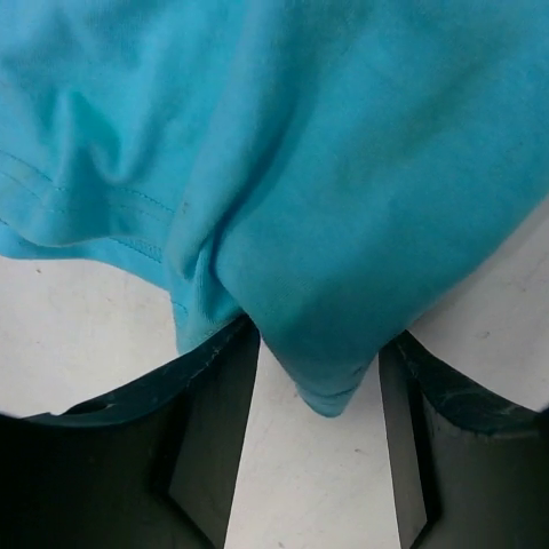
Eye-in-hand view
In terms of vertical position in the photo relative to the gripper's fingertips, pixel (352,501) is further down.
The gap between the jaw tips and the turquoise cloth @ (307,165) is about 6 cm.
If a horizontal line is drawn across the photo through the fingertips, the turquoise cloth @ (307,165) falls above it.
